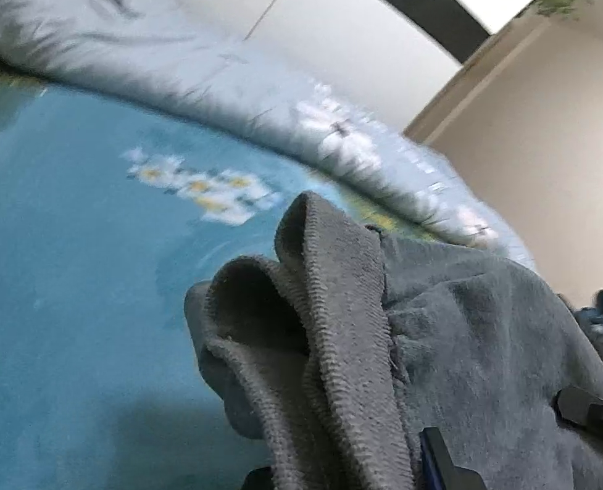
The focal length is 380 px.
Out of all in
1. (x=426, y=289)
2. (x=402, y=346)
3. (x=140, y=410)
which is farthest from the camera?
(x=140, y=410)

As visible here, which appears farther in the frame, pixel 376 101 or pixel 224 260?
pixel 376 101

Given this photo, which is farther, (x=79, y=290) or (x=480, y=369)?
(x=79, y=290)

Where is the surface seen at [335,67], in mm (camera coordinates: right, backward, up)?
(139, -1807, 928)

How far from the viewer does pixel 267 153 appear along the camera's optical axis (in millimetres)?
674

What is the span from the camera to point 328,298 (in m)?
0.106

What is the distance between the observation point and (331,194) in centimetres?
68.6

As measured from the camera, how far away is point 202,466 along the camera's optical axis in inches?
8.02

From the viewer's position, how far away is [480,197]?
9.423ft

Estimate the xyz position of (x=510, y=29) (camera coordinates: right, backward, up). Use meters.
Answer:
(1.898, -2.945, 2.313)

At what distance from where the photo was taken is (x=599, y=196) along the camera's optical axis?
6.337 ft

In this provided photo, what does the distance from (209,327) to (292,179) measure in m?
0.549

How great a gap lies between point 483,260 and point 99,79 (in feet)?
2.017

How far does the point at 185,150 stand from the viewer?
1.747 feet

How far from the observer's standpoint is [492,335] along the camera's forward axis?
148 millimetres

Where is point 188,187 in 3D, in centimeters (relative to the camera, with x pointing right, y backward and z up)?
(-14.3, -46.4, 7.7)

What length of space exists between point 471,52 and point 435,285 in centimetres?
219.9

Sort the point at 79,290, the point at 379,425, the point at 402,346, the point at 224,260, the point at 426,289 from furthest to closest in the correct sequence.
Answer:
1. the point at 224,260
2. the point at 79,290
3. the point at 426,289
4. the point at 402,346
5. the point at 379,425

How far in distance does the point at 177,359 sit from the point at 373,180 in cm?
59.8

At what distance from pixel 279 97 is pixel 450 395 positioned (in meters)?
0.736

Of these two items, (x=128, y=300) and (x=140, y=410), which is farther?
(x=128, y=300)

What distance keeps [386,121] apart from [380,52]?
41.6 cm

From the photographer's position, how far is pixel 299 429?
0.085 meters
